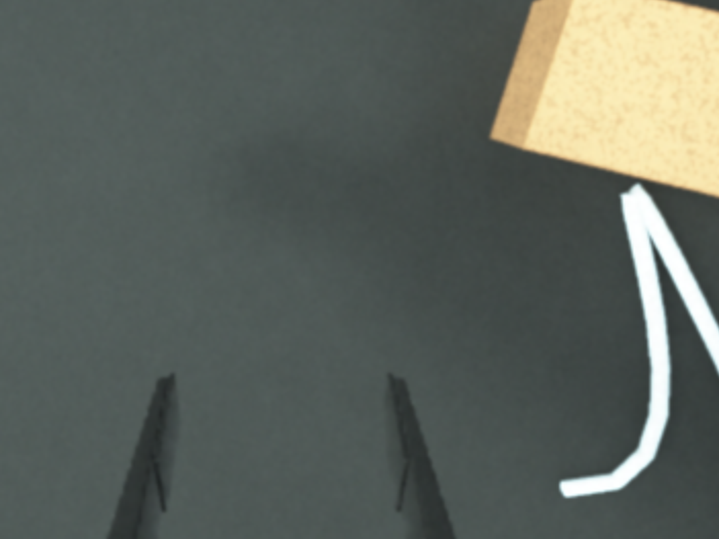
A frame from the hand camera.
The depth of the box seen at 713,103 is 0.210 m.
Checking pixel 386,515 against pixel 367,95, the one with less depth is pixel 367,95.
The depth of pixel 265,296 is 0.276 m.
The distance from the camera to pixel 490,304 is 0.279 m.
